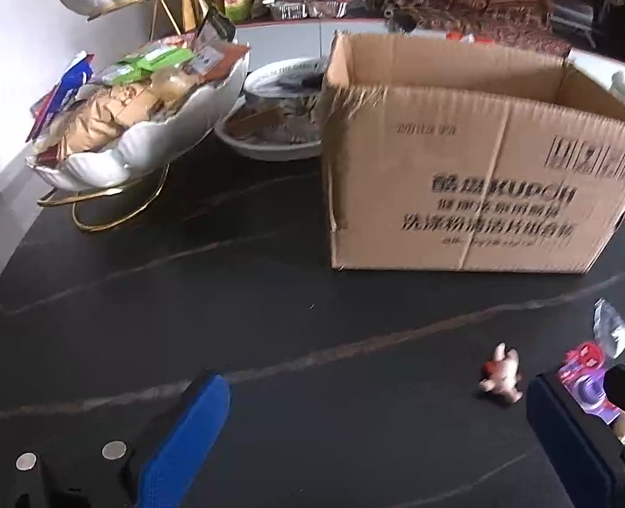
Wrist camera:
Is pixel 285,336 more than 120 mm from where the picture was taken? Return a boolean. True
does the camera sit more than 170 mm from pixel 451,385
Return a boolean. True
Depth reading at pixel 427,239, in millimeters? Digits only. 256
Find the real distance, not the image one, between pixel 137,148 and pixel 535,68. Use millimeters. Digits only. 363
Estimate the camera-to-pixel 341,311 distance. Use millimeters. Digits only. 270
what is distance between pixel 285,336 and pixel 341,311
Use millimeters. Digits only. 46
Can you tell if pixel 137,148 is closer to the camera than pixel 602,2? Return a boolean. True
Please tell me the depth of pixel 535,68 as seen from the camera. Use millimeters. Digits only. 264
